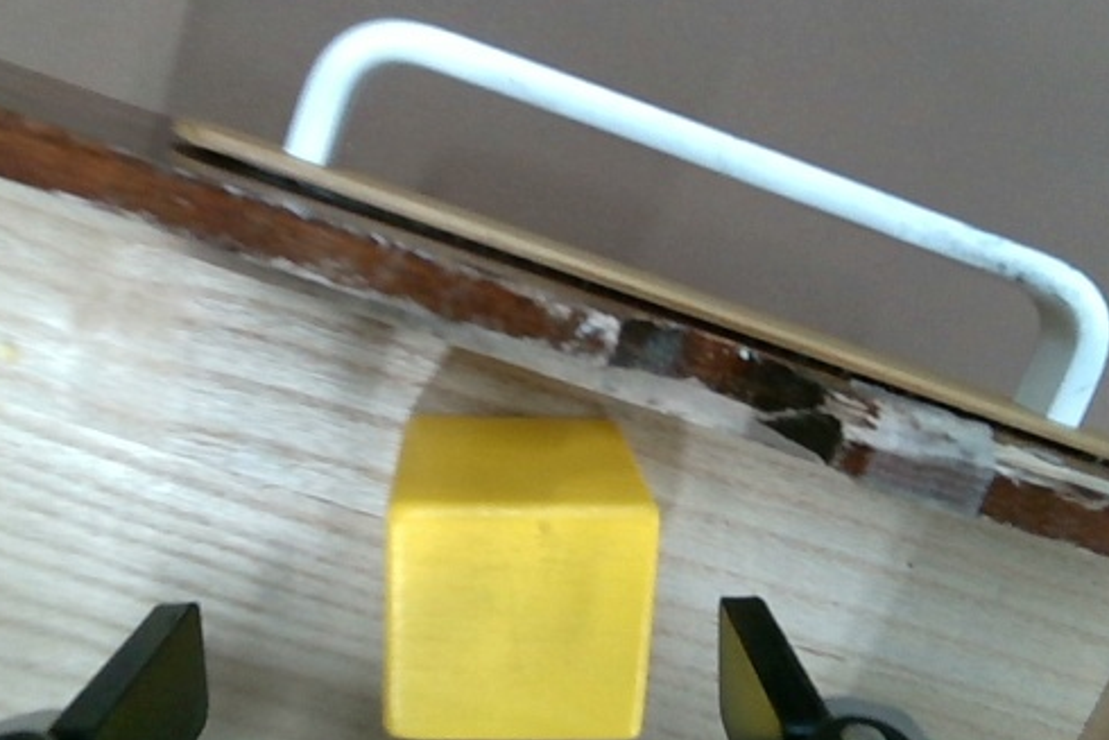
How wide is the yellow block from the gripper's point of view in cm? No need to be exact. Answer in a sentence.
The width across the yellow block works out to 5 centimeters.
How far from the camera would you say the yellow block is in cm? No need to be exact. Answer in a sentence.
The camera is separated from the yellow block by 15 centimeters.
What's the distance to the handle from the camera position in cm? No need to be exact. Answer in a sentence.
The handle lies at roughly 18 centimeters from the camera.
